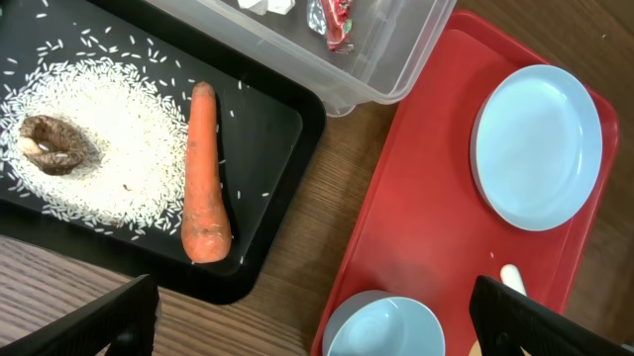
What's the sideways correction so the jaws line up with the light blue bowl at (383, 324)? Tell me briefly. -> 69 mm to the right, roughly.
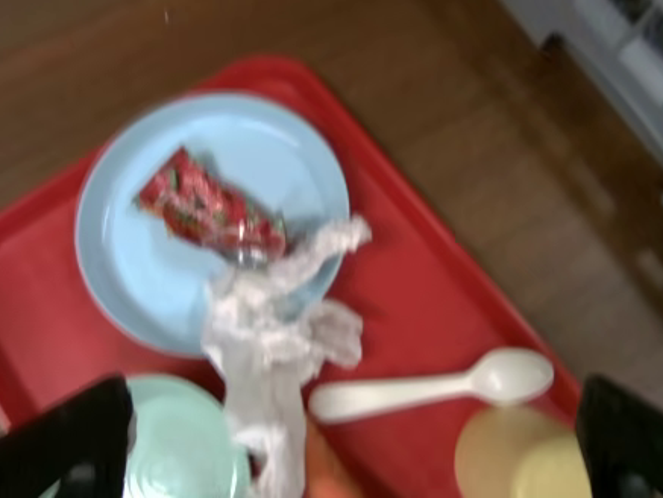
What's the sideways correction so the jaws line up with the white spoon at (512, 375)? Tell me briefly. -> 99 mm to the right, roughly.
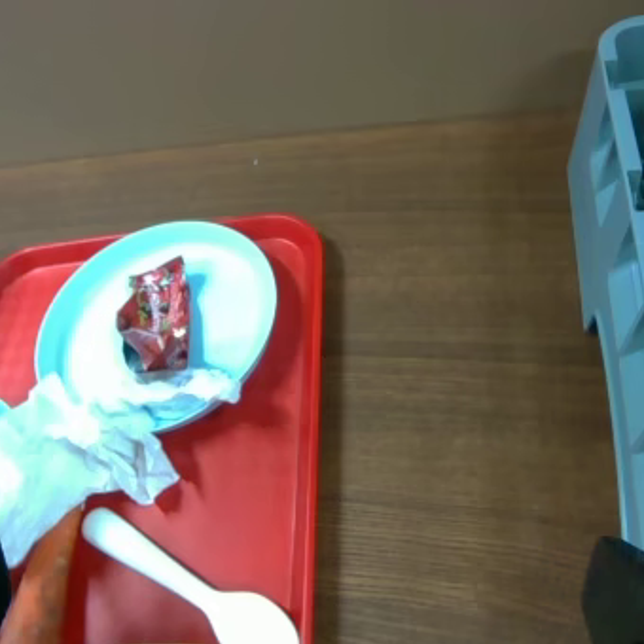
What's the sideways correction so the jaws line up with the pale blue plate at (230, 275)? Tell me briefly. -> 47 mm to the left, roughly.
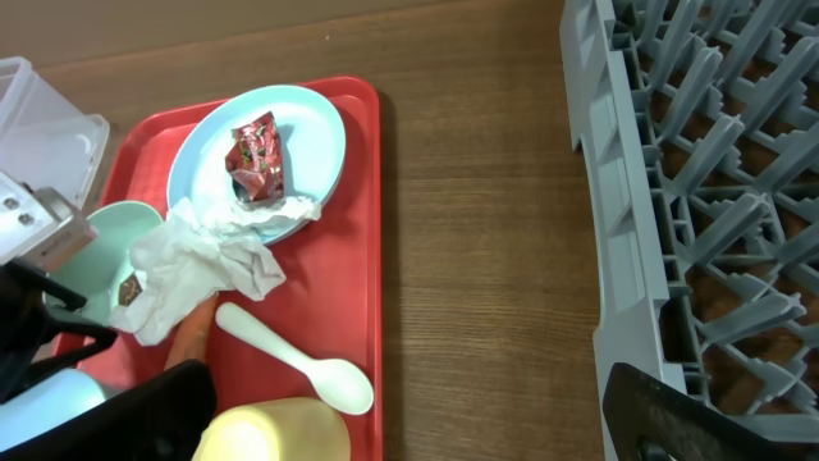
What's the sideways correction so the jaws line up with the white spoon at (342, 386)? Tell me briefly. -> 46 mm to the left, roughly.
